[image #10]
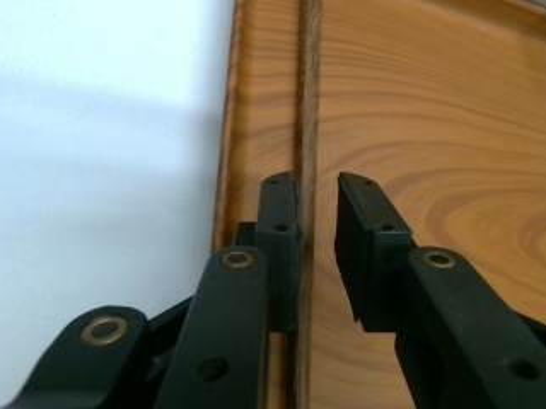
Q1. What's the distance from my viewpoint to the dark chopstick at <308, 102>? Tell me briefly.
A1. The depth is 13.2 centimeters.

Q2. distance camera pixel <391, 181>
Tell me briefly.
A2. I'd say 13.4 centimeters.

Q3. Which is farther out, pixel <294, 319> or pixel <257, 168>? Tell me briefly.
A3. Pixel <257, 168> is farther.

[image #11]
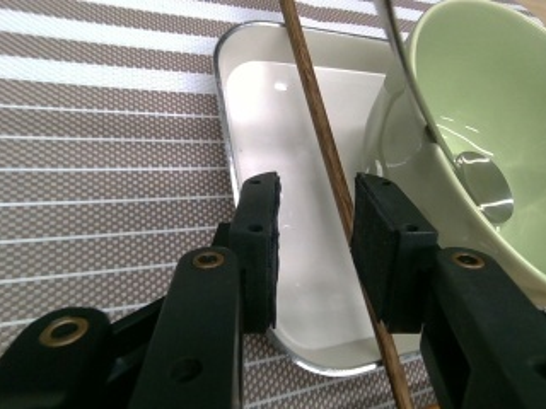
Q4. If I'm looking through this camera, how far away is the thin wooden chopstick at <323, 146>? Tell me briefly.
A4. About 14.7 centimeters.

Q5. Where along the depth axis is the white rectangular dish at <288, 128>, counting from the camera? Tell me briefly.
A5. 17.0 centimeters, roughly.

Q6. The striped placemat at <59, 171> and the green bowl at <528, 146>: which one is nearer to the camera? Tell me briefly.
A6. the striped placemat

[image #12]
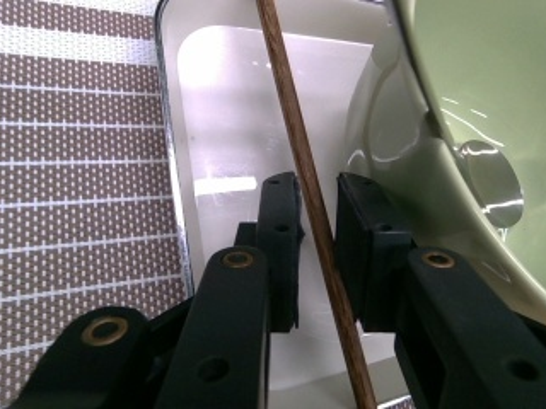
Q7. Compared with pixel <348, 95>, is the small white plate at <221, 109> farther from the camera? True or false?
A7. False.

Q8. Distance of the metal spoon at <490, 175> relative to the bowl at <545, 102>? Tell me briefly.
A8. 3.6 centimeters

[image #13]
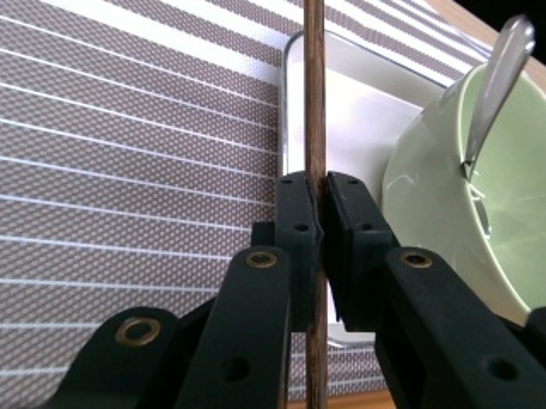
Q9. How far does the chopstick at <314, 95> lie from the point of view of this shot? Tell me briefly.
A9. Its depth is about 11.1 centimeters.

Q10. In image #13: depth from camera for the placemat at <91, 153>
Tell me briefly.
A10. 13.1 centimeters.

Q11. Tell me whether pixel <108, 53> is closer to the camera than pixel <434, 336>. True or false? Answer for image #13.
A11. False.

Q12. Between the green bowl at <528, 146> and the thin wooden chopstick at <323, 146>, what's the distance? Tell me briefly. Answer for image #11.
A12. My estimate is 10.9 centimeters.

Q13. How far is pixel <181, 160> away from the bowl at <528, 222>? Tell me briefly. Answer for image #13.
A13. ~19.1 centimeters

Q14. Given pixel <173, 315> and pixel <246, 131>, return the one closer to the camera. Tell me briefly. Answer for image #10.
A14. Pixel <173, 315>, I think.

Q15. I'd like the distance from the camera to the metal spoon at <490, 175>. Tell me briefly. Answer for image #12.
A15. 14.3 centimeters, roughly.

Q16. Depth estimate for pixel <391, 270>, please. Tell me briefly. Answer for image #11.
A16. Estimated at 7.4 centimeters.

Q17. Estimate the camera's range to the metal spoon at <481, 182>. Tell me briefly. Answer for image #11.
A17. The depth is 17.2 centimeters.

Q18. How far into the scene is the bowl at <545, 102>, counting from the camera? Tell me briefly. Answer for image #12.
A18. Depth: 14.1 centimeters.

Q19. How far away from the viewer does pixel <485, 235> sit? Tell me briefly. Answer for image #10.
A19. The camera is 13.9 centimeters from pixel <485, 235>.

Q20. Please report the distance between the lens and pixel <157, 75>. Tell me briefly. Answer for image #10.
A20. Looks like 12.6 centimeters.

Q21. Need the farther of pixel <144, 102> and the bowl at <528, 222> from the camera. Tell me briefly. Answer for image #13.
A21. The bowl at <528, 222> lies farther out.

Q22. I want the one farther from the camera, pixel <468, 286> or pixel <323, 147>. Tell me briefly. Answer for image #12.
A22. The more distant is pixel <323, 147>.

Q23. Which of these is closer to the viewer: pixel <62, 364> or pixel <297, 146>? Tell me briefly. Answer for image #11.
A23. Pixel <62, 364>, I think.

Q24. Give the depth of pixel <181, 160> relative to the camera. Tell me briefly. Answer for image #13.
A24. It's about 14.9 centimeters away.

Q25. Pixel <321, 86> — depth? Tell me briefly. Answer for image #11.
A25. Around 18.7 centimeters.

